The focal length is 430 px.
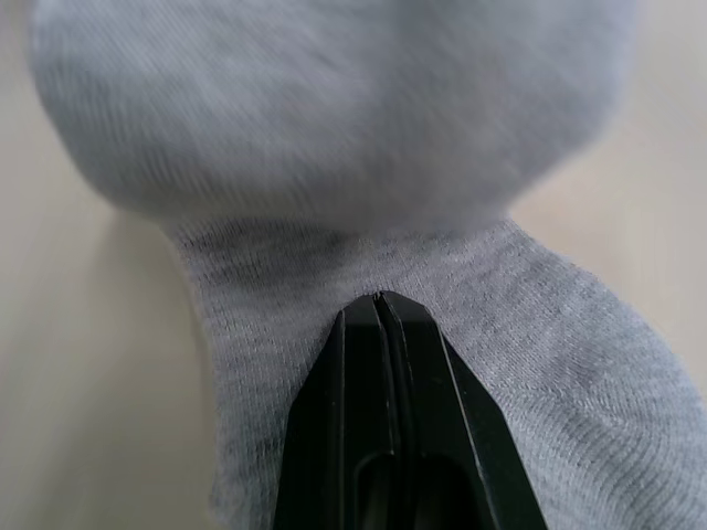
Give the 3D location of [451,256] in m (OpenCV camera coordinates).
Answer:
(0.023, -0.001, 0.102)

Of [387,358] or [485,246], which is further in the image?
[485,246]

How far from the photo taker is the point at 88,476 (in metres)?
0.09

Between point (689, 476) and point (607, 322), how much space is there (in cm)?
3.0

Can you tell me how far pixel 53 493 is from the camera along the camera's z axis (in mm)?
86

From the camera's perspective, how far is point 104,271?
100 mm

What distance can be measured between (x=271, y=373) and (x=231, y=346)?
0.034ft

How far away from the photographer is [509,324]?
0.312ft

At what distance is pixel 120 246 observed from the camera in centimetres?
9.9

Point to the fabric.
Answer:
(331, 122)

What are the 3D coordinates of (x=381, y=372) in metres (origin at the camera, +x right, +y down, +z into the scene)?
(0.004, 0.017, 0.066)

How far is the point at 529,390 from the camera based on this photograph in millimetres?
88

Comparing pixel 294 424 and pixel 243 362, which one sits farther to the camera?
pixel 243 362

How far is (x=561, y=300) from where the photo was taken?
0.315ft

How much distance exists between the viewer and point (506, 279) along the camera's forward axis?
0.10 metres
